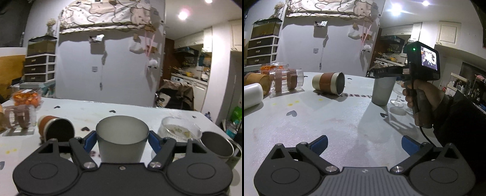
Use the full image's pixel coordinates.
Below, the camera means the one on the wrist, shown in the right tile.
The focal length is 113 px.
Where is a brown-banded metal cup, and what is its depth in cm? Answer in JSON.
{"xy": [329, 84], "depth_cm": 34.3}
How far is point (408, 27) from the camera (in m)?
1.94
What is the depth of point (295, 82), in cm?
33.1
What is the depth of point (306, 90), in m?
0.37
